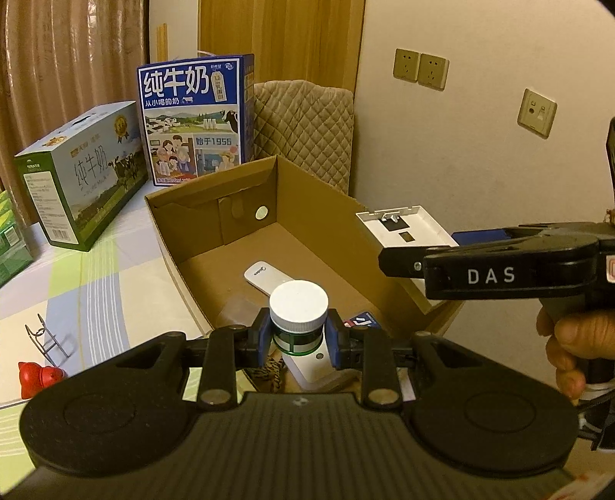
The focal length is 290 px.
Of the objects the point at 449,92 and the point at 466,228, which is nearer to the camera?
the point at 449,92

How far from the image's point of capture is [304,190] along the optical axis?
0.406m

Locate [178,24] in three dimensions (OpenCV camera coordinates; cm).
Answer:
(-32.9, -59.8, 55.6)

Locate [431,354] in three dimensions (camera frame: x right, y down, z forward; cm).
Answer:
(4.1, 3.4, 7.8)

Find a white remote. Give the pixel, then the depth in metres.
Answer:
(265, 278), 0.388 metres

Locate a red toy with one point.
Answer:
(37, 379)

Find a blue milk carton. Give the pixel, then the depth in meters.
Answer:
(196, 115), 0.485 meters

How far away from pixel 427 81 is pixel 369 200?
1.486 feet

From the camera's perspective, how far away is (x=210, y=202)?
39.2 centimetres

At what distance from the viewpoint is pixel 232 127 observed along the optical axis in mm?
499

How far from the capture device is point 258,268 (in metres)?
0.401

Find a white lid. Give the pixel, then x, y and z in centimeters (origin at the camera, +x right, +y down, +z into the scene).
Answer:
[299, 308], at (-0.1, 3.0, 13.8)

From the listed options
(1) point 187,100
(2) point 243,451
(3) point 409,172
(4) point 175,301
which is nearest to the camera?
(2) point 243,451

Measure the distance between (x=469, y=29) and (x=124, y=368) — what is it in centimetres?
80.7

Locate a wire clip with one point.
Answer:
[48, 339]

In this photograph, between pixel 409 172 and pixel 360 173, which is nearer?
pixel 409 172

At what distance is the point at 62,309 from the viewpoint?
12.54 inches

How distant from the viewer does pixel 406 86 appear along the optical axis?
0.674 m

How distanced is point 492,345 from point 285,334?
2.832 ft

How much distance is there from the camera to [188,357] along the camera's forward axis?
92 mm

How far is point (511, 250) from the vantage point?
0.092m

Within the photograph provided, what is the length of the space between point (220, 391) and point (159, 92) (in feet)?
1.869

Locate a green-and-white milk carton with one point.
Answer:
(81, 169)
